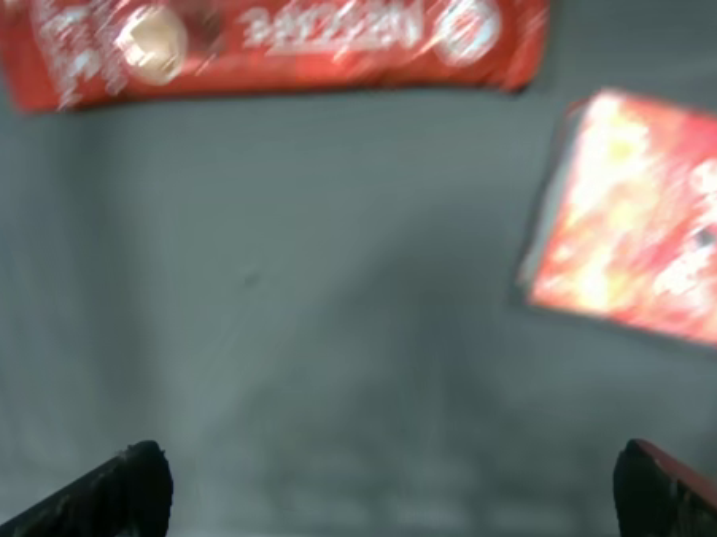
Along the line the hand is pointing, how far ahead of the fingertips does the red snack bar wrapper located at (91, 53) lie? 3.8 in
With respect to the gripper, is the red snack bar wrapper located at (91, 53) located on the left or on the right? left
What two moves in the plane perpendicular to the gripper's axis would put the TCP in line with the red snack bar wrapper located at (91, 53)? left by 3.6 in, up by 2.7 in
